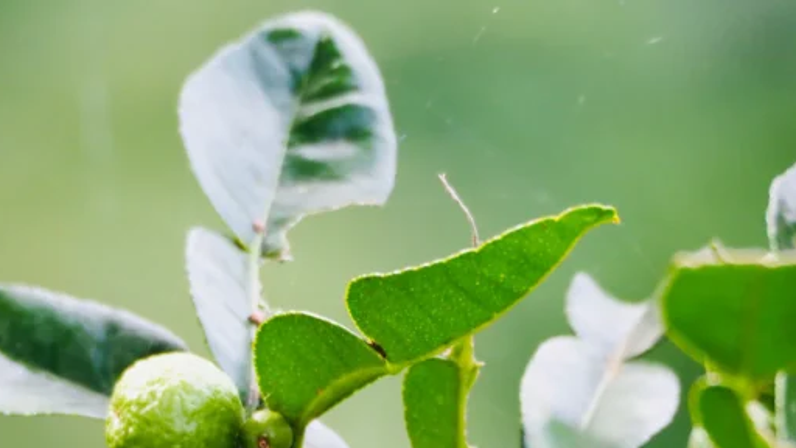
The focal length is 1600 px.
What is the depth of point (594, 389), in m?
0.400
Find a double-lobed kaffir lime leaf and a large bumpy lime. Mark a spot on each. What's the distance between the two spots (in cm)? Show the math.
Double-lobed kaffir lime leaf: at (275, 161), depth ≈ 40.2 cm
Large bumpy lime: at (174, 423), depth ≈ 32.0 cm
Gap across the image ≈ 6.2 cm
Depth gap = 40.2 - 32.0 = 8.2 cm
Total distance = √(gap across the image² + depth gap²) = √(6.2² + 8.2²) = 10.3 cm
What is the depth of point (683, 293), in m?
0.240
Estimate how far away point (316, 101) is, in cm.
41.0
